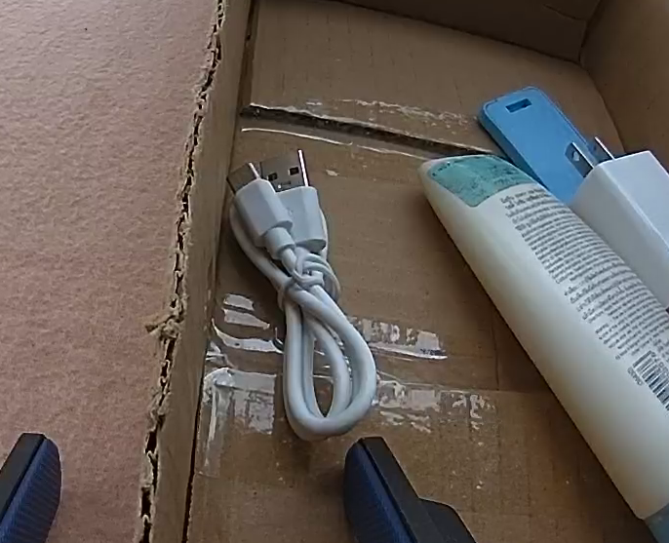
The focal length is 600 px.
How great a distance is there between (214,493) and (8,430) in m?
0.050

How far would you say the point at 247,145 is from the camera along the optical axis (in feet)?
0.578

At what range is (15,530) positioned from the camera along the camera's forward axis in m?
0.082

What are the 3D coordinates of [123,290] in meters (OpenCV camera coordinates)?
(-0.053, 0.005, 0.146)

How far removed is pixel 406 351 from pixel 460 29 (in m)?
0.159

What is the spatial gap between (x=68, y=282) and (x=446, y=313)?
10.0 cm

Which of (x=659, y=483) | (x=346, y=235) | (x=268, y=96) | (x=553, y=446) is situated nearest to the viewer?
(x=659, y=483)

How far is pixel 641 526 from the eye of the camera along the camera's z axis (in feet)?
0.456

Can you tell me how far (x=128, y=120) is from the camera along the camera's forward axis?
0.177m

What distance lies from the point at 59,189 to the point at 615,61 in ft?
0.751

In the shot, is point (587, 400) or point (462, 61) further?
point (462, 61)

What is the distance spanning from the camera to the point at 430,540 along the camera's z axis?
0.087m

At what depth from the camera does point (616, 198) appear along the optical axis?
0.542ft

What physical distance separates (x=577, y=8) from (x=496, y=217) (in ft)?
0.481

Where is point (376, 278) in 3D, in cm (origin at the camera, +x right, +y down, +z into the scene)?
(1.1, 0.2, 16.2)

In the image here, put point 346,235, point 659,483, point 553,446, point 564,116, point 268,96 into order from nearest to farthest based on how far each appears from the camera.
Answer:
point 659,483
point 553,446
point 346,235
point 268,96
point 564,116

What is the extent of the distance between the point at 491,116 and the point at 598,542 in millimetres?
138

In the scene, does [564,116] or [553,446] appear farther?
[564,116]

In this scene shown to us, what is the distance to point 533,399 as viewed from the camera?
6.02 inches

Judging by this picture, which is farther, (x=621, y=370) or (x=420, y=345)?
(x=420, y=345)

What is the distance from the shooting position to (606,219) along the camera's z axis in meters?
0.167

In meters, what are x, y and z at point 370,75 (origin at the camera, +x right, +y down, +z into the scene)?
(0.015, -0.069, 0.208)

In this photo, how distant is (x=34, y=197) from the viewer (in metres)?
0.154
